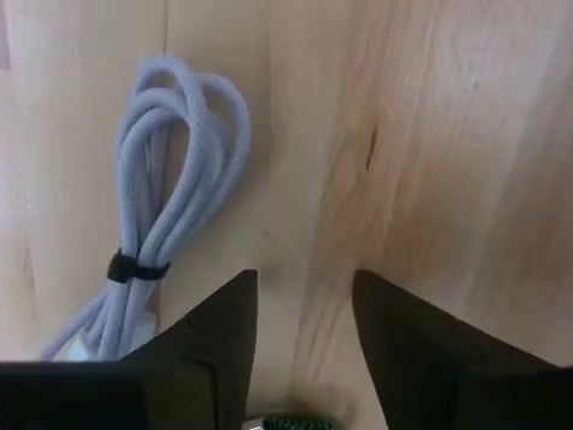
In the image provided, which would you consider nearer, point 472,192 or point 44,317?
point 472,192

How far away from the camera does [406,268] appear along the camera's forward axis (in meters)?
0.090

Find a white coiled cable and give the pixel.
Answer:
(176, 169)

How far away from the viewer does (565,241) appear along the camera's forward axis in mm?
83

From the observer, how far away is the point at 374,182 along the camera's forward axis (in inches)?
3.29

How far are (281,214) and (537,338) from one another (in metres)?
0.066

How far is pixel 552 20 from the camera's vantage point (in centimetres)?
6.9

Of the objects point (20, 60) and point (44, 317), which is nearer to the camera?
point (20, 60)

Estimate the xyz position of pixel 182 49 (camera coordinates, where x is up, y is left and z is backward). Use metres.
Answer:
(0.034, 0.021, -0.079)

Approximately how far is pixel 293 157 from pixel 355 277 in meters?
0.032

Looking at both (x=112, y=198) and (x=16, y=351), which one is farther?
(x=16, y=351)

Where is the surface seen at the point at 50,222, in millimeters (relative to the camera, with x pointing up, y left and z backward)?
(-2, 61, -98)

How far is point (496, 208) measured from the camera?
82 millimetres

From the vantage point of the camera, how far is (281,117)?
3.19 inches

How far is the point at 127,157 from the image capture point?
85mm

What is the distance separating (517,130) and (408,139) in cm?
2.0

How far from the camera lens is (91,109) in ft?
0.281
